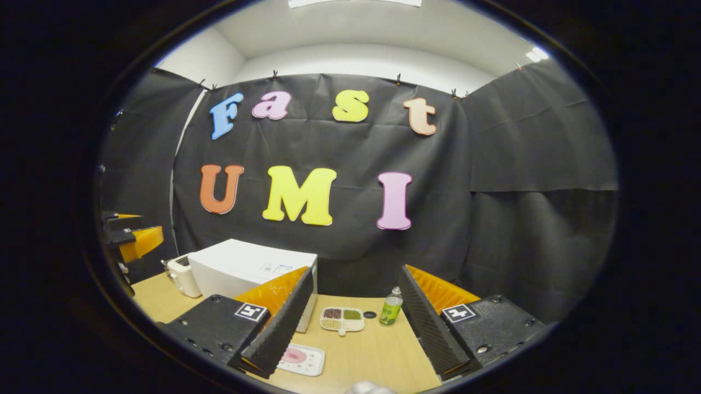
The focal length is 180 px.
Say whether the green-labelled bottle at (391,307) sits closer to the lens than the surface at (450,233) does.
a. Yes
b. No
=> a. Yes
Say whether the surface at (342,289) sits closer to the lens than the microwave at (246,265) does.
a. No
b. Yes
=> a. No
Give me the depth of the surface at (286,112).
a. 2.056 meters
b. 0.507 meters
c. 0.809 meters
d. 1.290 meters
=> c. 0.809 meters
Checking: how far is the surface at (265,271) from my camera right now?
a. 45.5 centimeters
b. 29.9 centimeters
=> a. 45.5 centimeters
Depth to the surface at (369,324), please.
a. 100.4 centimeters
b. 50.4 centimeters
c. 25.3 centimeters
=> b. 50.4 centimeters
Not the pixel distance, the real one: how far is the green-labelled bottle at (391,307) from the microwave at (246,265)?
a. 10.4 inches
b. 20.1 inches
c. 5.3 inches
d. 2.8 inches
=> b. 20.1 inches
